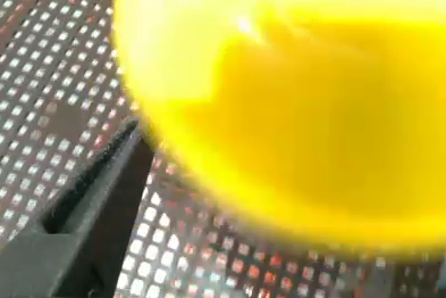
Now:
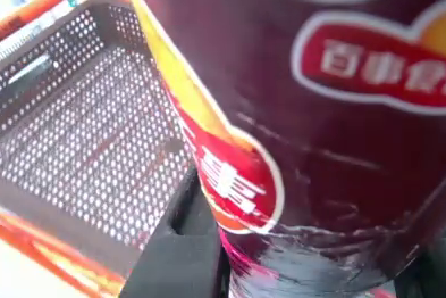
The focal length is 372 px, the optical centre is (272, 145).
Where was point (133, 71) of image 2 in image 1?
out of view
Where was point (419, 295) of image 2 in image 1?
on the gripper
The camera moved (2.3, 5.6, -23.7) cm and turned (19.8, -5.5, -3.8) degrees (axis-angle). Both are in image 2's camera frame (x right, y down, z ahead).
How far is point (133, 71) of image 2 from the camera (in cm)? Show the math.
Match in image 1: out of view, so can't triangulate
Depth by eye ≈ 61.4 cm
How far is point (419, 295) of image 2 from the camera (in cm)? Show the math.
Match in image 1: it moves with the camera, so can't triangulate
Depth by eye ≈ 8.3 cm
